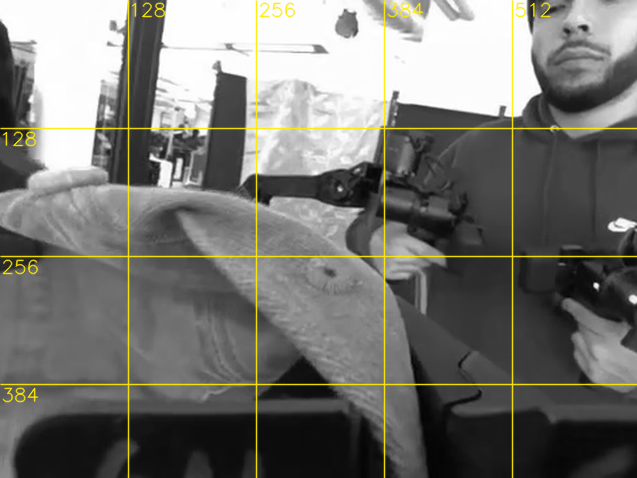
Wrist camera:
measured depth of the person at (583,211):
62 cm.
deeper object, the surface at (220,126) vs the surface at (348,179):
The surface at (220,126).
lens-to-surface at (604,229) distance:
60 cm.
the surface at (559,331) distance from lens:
63 cm.
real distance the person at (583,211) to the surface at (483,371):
67 cm.
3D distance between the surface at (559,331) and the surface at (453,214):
25 cm.
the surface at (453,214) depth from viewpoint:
62 cm.
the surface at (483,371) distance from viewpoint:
6 cm.
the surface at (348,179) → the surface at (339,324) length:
59 cm.
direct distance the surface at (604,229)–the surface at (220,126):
236 cm.
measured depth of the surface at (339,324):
8 cm.
